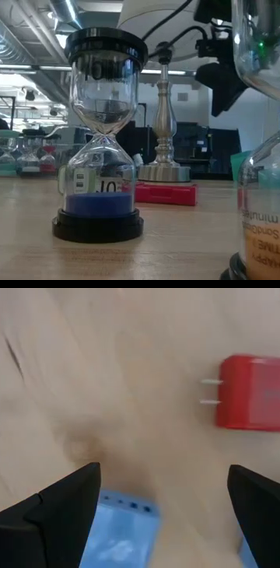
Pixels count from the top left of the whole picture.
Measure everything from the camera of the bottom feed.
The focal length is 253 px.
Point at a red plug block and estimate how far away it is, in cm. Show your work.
Pixel: (270, 394)
Endpoints: (262, 431), (269, 357)
Apparent span = √((269 - 262)² + (431 - 357)²) = 74 px
Actual span ≈ 4.4 cm
Depth = focal length · actual span / apparent span = 253 · 4.4 / 74 = 15.0 cm
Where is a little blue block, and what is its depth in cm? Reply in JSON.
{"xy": [120, 536], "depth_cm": 15.4}
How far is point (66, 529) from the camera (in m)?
0.072
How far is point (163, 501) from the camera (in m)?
0.181
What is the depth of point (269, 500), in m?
0.076
